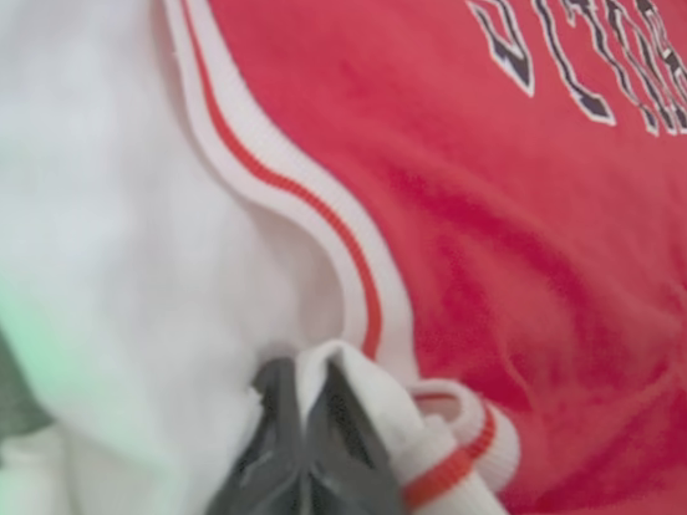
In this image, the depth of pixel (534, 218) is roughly 0.15 metres.
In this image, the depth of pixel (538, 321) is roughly 0.14 metres.
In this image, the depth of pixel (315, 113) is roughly 0.13 metres.
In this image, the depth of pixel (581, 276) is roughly 0.15 metres.
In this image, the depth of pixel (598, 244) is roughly 0.17 metres.
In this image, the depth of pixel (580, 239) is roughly 0.17 metres.
